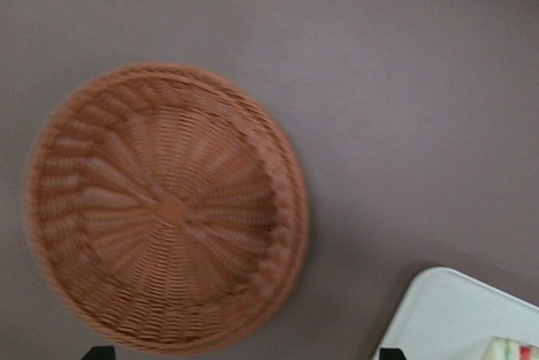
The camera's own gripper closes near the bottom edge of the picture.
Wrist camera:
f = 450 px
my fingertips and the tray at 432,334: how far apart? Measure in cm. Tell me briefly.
My estimate: 36.4 cm.
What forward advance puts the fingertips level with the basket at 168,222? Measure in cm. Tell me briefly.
Approximately 32.5 cm.
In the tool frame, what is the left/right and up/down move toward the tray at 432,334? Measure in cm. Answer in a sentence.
It's 17.2 cm right and 13.0 cm down.
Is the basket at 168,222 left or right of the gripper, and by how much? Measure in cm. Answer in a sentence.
That's 11.1 cm left.
